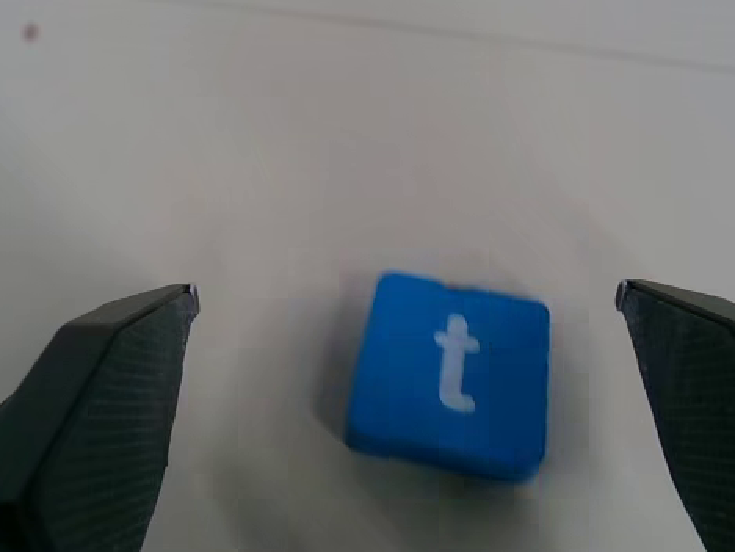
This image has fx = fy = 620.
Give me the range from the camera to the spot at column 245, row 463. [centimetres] 10.5
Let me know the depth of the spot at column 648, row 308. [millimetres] 94
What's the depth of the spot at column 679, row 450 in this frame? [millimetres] 83
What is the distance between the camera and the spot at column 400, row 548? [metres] 0.099
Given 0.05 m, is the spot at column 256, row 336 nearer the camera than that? Nope.
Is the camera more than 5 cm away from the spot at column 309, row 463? Yep.
